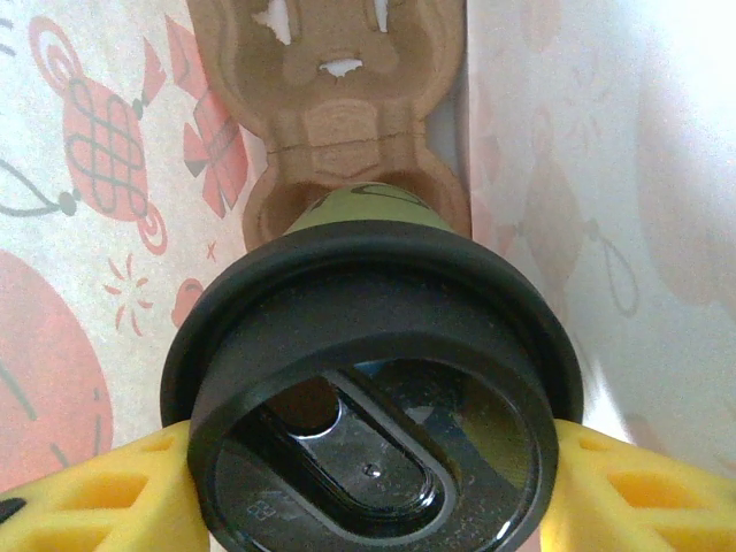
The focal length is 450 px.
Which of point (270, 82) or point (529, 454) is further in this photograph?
point (270, 82)

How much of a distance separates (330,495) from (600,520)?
0.046 meters

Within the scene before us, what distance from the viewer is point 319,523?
3.34 inches

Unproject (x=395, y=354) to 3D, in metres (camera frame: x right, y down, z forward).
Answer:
(0.004, 0.011, 0.066)

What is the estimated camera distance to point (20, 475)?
9.9 cm

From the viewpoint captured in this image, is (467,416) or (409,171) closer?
(467,416)

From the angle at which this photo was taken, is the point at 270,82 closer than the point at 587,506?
No

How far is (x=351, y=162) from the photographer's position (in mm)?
192

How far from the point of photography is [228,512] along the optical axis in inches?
3.14

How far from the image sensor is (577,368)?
0.286 feet

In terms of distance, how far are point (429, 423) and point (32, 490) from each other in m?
0.062

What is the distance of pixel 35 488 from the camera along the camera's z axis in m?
0.067

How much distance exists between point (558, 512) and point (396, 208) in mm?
77

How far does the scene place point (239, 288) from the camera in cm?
8.0

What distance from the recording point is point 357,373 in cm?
7.4

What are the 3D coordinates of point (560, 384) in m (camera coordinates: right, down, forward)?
(0.038, 0.021, 0.088)

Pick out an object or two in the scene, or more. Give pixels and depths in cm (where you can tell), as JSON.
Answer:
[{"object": "cardboard carrier", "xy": [328, 128]}, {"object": "takeout coffee", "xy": [368, 381], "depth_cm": 7.5}]
